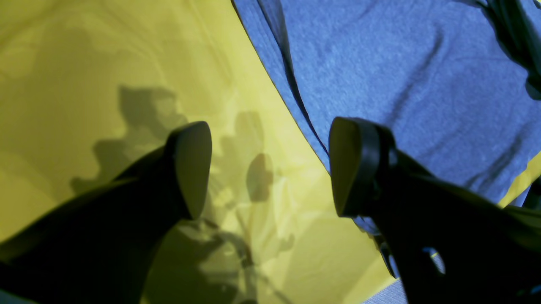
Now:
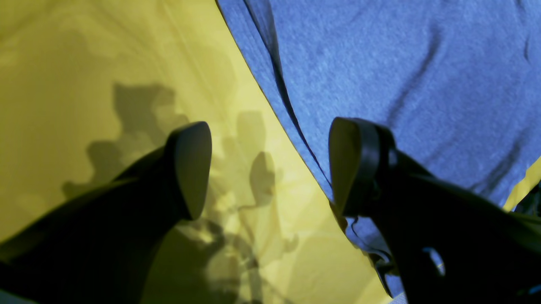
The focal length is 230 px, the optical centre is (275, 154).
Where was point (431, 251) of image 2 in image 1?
on the gripper
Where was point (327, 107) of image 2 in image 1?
[335, 101]
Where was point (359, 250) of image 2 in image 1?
[365, 233]
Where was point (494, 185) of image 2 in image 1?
[496, 175]
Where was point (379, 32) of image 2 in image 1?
[385, 28]
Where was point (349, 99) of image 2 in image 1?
[356, 92]
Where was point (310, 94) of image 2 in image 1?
[320, 89]
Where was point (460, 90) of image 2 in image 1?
[463, 83]
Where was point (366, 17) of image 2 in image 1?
[372, 15]
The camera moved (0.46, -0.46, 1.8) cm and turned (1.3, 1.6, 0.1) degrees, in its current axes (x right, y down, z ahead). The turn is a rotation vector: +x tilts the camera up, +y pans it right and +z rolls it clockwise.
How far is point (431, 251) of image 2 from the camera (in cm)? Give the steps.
Match in image 1: it moves with the camera, so can't triangulate
Depth ≈ 6.4 cm
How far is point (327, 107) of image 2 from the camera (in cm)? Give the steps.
Match in image 1: (335, 101)
Lens distortion: small
Without the rotation = (335, 101) rotated by (-1.3, -1.6, -0.1) degrees = (328, 107)
Shift in x = 328 - 327 = 1 px, too small to triangulate
Depth ≈ 21.4 cm
